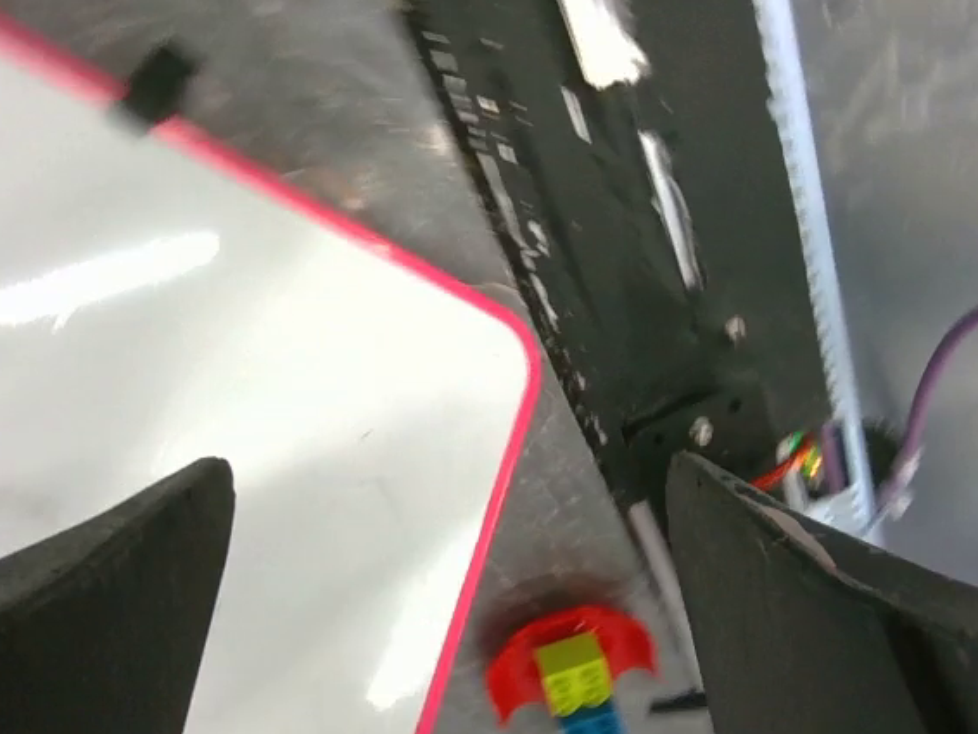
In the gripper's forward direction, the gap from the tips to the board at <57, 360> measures six centimetres.
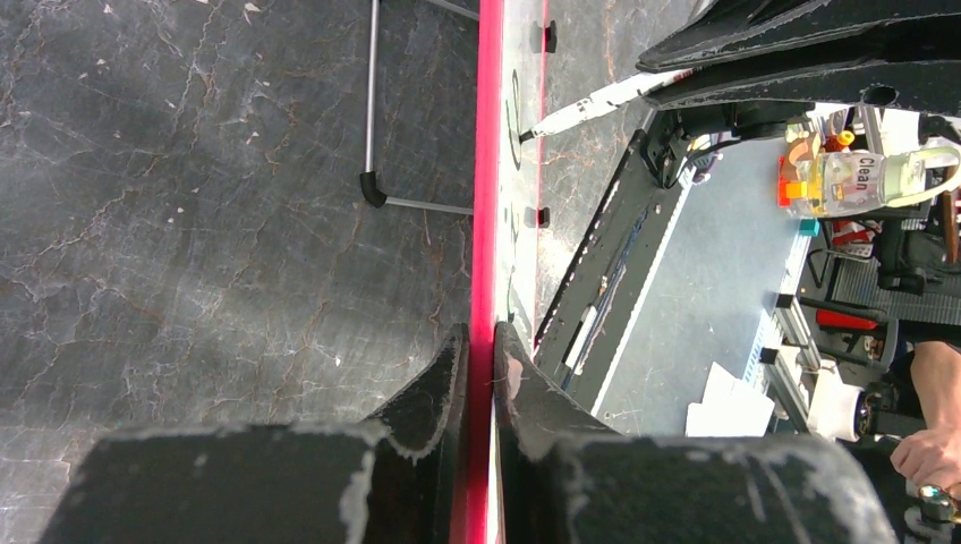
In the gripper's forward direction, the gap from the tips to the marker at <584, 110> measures ten centimetres.
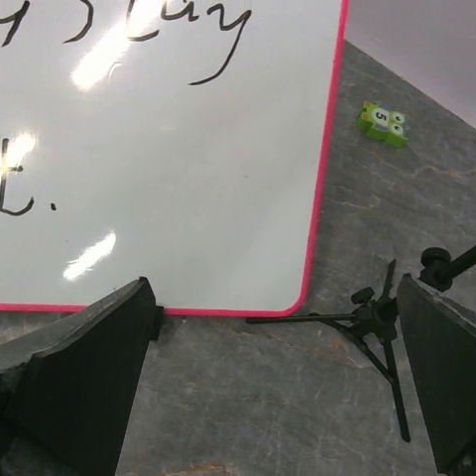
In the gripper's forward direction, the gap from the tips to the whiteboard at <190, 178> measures eighteen centimetres.
